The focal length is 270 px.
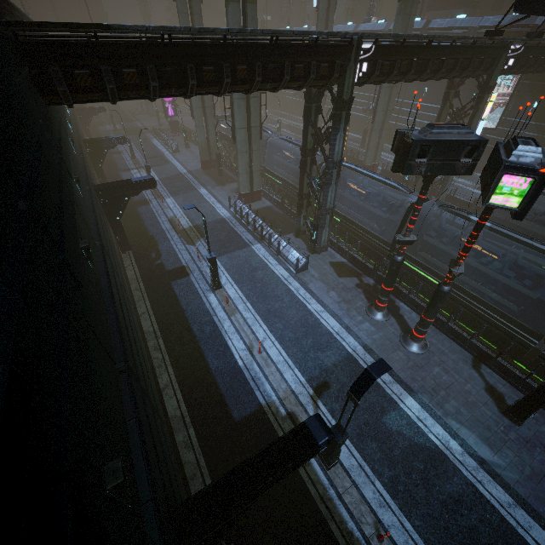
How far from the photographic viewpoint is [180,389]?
12.1 meters

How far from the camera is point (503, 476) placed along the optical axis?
9711mm

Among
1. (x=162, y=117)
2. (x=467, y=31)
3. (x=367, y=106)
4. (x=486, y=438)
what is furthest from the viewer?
(x=162, y=117)

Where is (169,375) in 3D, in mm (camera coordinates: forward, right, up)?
(12547, -4764, -4764)

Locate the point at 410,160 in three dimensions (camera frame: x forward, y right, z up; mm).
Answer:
(9766, 4929, 4013)

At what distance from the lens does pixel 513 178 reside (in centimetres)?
754

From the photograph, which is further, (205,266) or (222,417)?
(205,266)

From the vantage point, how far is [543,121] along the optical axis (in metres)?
26.8

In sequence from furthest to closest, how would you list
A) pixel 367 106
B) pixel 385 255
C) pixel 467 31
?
pixel 367 106 > pixel 467 31 > pixel 385 255

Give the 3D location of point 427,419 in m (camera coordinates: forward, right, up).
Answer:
(11.17, 6.34, -6.02)

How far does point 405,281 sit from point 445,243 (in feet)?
11.7

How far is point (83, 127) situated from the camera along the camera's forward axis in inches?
1485

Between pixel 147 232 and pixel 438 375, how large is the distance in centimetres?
2156

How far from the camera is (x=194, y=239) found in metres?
21.3

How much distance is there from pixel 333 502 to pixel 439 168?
483 inches

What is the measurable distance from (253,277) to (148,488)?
13.7 m

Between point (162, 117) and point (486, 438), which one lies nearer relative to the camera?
point (486, 438)

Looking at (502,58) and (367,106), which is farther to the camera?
(367,106)

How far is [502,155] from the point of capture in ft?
26.2

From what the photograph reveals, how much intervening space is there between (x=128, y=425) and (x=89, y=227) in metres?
7.93

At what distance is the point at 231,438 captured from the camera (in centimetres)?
1059

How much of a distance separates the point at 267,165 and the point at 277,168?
2.01 meters

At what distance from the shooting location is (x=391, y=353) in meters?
13.5
